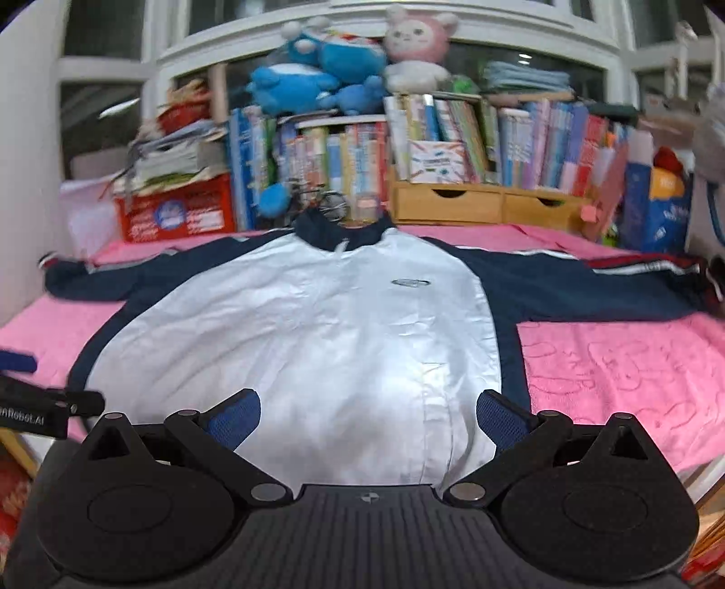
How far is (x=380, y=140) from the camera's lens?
0.665 m

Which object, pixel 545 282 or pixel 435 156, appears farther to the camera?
pixel 435 156

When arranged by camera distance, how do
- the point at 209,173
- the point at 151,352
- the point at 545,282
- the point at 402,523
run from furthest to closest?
the point at 209,173 → the point at 545,282 → the point at 151,352 → the point at 402,523

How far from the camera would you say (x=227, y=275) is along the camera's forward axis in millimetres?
433

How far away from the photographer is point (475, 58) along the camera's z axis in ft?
2.221

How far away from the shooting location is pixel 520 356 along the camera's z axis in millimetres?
257

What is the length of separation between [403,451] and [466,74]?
0.888 metres

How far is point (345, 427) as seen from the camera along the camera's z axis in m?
0.217

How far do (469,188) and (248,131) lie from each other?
19.45 inches

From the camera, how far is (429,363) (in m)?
0.255

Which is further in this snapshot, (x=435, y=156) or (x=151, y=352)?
(x=435, y=156)

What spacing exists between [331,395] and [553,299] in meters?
0.280

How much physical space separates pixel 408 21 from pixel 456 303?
71.9 cm

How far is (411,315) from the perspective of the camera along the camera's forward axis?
0.321 metres

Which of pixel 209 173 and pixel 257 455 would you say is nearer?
pixel 257 455

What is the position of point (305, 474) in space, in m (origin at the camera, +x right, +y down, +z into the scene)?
(-0.042, 0.105, 0.200)

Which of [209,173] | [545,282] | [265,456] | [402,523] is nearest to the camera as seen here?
[402,523]

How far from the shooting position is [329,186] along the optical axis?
0.728m

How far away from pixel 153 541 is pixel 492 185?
0.773 meters

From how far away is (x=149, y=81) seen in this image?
696mm

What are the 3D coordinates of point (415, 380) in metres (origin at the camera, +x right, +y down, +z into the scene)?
(0.033, 0.050, 0.242)

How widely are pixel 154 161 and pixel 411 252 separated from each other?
0.620m

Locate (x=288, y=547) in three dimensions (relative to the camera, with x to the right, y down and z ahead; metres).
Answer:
(-0.012, 0.035, 0.040)
